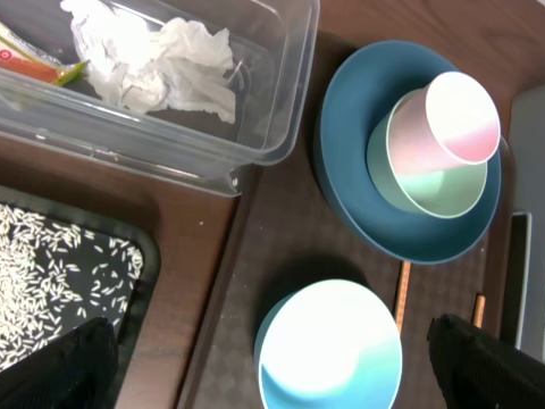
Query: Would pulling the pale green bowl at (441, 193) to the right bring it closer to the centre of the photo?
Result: No
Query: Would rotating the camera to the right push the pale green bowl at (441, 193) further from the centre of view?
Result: No
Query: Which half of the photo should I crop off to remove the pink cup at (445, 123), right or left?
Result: Right
